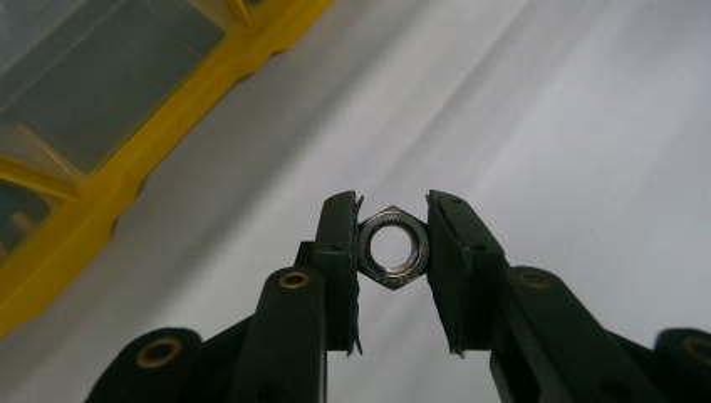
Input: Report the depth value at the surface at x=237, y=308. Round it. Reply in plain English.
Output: Its depth is about 7 inches.
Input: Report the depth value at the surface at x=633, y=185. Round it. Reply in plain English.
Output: Its depth is about 7 inches.
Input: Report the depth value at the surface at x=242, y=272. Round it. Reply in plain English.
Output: Its depth is about 7 inches.
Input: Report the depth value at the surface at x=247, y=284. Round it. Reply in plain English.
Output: Its depth is about 7 inches.
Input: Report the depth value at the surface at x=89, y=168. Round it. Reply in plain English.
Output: Its depth is about 7 inches.
